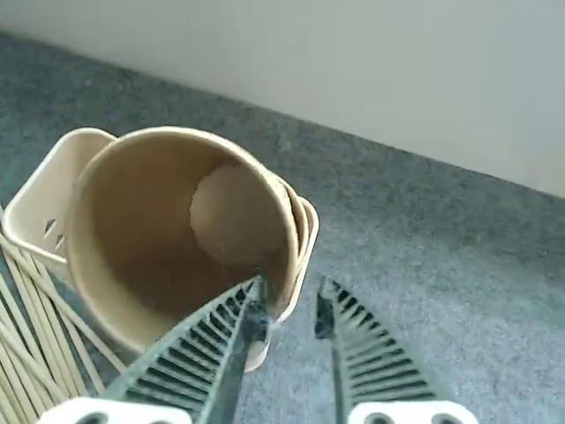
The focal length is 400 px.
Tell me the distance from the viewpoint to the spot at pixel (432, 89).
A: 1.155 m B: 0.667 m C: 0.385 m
C
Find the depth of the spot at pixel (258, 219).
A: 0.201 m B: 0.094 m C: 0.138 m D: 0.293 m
A
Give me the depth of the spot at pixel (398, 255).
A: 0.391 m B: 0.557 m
A
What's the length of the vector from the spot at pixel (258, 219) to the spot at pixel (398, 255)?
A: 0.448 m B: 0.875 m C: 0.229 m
C
